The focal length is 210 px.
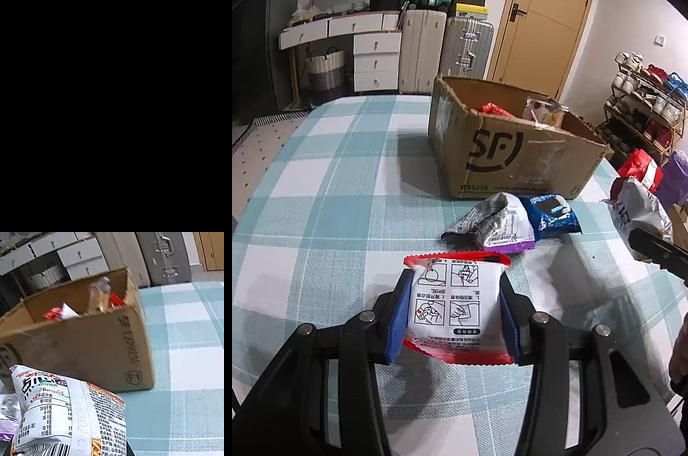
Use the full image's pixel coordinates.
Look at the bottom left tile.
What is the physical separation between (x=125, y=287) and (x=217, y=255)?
80.57 inches

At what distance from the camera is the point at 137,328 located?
184mm

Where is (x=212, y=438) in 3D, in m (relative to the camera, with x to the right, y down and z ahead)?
(0.093, 0.075, 0.154)

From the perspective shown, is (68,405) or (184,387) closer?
(68,405)

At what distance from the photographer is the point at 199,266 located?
191.7 centimetres

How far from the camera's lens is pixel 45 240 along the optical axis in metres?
1.524

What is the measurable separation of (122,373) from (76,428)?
0.442ft

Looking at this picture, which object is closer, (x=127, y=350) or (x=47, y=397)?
(x=47, y=397)

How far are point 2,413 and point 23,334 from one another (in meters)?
0.087

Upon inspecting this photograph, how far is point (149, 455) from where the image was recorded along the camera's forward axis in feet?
0.523

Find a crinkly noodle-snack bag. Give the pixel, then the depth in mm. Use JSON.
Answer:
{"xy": [69, 437], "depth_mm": 74}

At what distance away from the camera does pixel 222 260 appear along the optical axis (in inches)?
71.83

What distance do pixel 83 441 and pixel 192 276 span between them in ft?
6.780

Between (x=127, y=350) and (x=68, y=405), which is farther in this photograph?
(x=127, y=350)

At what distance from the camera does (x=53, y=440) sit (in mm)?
71

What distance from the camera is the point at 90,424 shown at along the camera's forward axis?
0.085m

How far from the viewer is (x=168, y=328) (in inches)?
12.62

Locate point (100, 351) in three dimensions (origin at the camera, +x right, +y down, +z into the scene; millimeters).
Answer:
(-11, 7, 198)
